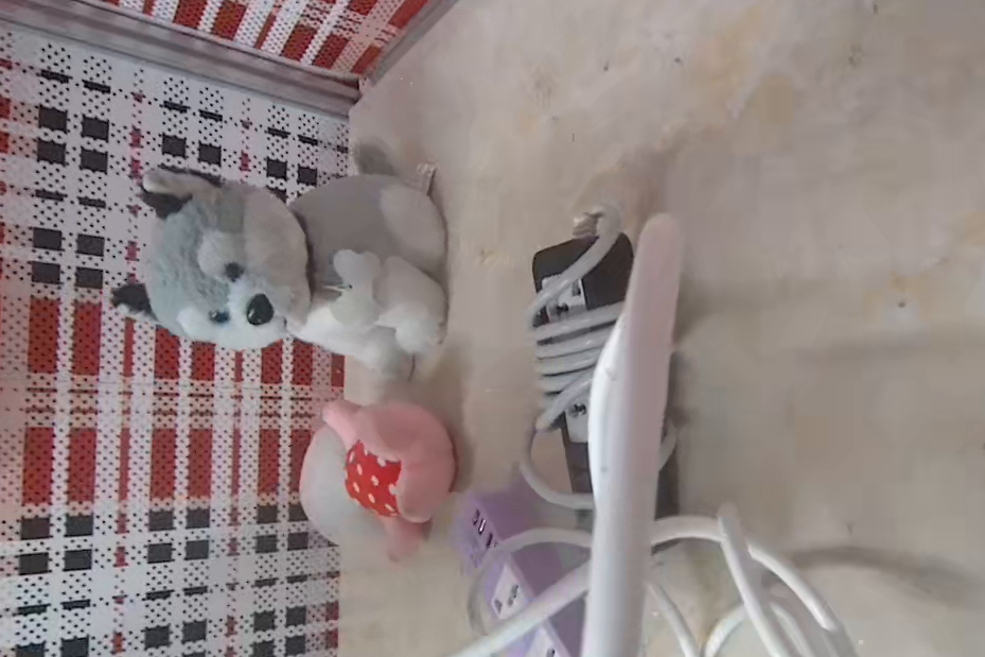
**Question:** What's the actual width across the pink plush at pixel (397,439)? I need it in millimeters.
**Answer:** 96 mm

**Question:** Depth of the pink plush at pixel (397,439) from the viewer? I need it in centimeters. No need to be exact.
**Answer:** 55 cm

